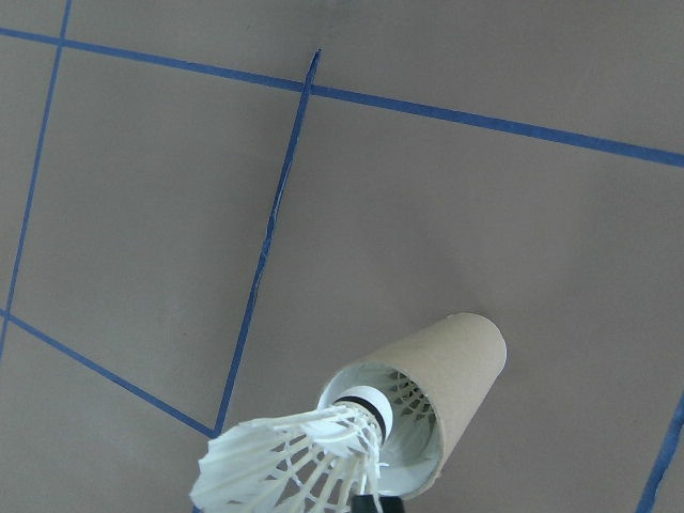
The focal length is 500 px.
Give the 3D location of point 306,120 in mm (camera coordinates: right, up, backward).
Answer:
(-36, 148, -510)

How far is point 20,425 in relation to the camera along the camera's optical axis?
2.343ft

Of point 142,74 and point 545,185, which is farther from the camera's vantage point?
point 142,74

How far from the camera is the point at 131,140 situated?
615 millimetres

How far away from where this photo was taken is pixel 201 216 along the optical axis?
1.869 ft

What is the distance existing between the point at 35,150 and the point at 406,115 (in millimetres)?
535

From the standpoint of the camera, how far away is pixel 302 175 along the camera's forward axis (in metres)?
0.513

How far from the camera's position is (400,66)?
467 millimetres

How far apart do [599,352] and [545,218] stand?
11.4cm

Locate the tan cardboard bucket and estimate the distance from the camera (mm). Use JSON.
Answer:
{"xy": [449, 370], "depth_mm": 293}

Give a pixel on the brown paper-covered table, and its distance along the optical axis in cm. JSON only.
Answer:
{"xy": [449, 214], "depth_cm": 44.8}

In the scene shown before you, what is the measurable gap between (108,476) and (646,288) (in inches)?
25.10

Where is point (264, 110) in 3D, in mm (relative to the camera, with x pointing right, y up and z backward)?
(-81, 164, -532)

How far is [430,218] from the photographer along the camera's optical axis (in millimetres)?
456

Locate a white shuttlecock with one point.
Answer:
[294, 466]

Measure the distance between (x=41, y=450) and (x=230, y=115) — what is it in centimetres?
53.3

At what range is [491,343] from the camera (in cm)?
39.3

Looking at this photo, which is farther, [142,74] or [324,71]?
[142,74]

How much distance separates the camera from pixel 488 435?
436mm
